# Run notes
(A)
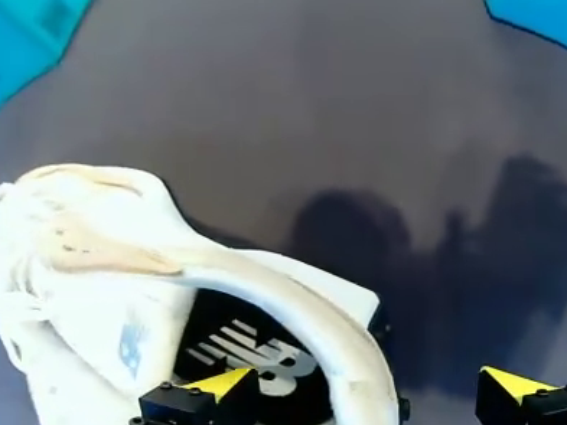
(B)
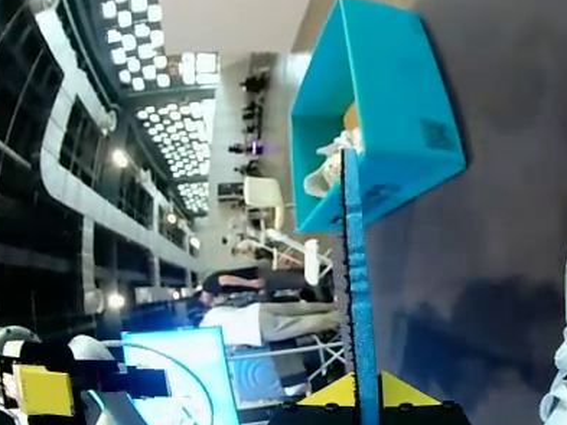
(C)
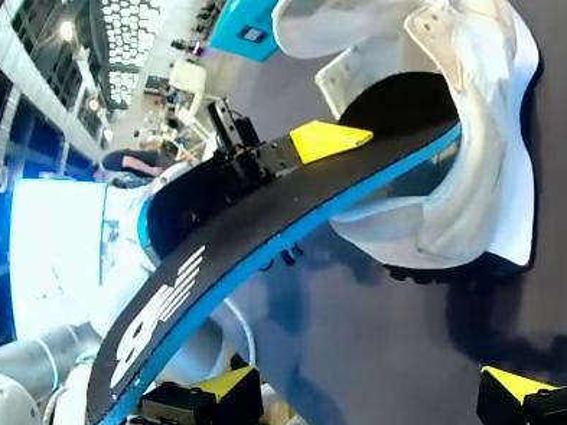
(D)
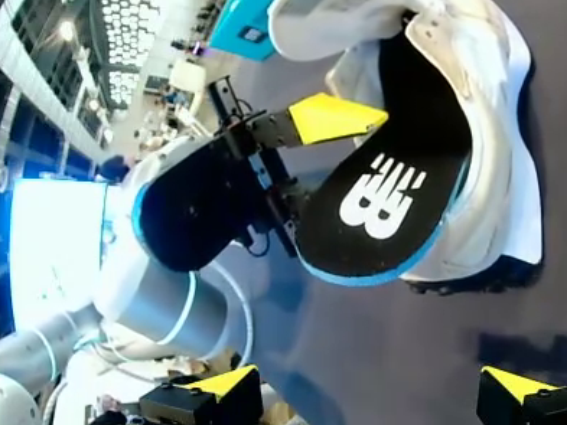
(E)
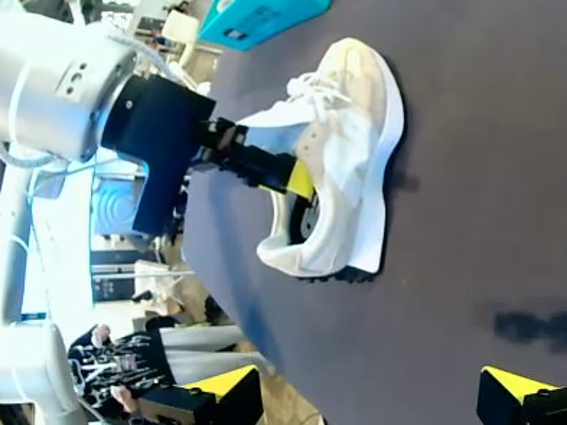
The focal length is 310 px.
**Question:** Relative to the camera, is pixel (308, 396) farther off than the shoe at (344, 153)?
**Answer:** Yep.

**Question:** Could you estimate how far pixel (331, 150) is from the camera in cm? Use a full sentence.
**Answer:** The estimated depth of pixel (331, 150) from the camera is 27.2 cm.

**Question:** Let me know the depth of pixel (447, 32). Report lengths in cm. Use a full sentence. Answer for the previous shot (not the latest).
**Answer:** The camera is separated from pixel (447, 32) by 12.2 cm.

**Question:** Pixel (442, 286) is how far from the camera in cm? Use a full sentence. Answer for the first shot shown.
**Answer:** In camera coordinates, pixel (442, 286) has a depth of 16.3 cm.

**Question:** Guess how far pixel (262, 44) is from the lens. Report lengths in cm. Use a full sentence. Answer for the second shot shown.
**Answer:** From the lens, pixel (262, 44) is about 547.4 cm away.

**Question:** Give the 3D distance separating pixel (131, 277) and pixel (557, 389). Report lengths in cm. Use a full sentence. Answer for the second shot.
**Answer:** Measured point to point, pixel (131, 277) and pixel (557, 389) are 826.5 cm apart.

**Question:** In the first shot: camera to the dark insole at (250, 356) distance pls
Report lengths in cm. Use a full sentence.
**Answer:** Measured from the camera, the dark insole at (250, 356) is 13.2 cm away.

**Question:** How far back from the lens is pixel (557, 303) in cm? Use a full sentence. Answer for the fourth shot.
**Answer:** The camera depth at pixel (557, 303) is 12.2 cm.

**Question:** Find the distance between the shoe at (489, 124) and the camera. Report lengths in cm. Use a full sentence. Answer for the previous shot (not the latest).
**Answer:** The z-distance from the camera to the shoe at (489, 124) is 11.3 cm.

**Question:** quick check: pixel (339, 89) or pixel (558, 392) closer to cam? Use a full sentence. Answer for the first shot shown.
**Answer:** In the comparison between pixel (339, 89) and pixel (558, 392), the closer to the camera is pixel (558, 392).

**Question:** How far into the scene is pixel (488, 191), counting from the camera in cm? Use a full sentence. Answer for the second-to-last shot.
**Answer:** The depth of pixel (488, 191) is 11.2 cm.

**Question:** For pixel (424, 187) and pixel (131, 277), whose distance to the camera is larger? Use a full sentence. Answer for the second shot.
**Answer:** Of the two, pixel (424, 187) and pixel (131, 277), the farther is pixel (131, 277).

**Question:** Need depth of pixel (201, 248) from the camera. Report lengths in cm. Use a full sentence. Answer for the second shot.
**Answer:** The camera is separated from pixel (201, 248) by 784.0 cm.

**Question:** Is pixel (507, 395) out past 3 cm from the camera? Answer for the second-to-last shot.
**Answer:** Yep.

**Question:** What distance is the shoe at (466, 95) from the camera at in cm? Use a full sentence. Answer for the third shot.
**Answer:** The shoe at (466, 95) has a depth from the camera of 11.6 cm.

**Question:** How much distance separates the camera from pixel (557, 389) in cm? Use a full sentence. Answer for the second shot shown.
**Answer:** From the lens, pixel (557, 389) is about 9.9 cm away.

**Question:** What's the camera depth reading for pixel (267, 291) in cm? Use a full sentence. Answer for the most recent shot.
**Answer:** Looking through the camera, pixel (267, 291) is about 51.7 cm away.

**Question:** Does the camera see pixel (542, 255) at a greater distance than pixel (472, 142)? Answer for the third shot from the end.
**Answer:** Yep.

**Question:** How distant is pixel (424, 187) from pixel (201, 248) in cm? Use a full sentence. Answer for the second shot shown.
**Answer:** A string stretched from pixel (201, 248) to pixel (424, 187) would measure 787.5 cm.

